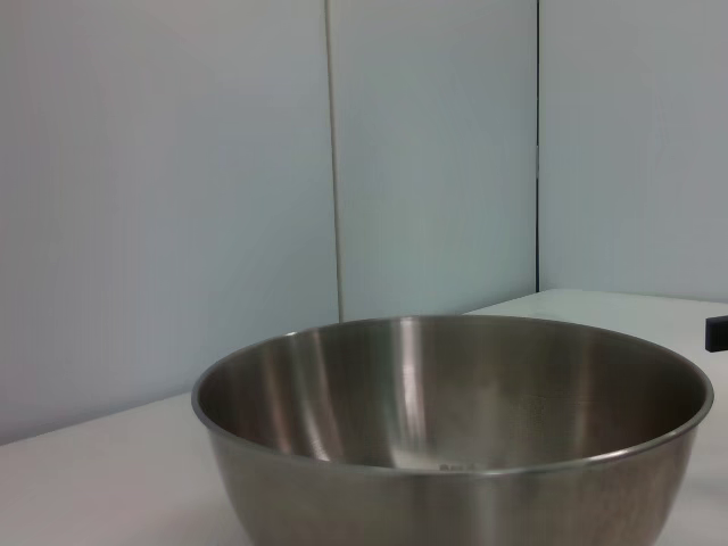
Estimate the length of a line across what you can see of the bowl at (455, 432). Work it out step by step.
True size ~ 16.9 cm
Edges: (208, 430), (696, 430)
Size in the image = 696 - 208 = 488 px
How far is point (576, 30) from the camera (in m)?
0.871
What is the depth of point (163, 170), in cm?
55.7
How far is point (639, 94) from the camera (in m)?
0.825
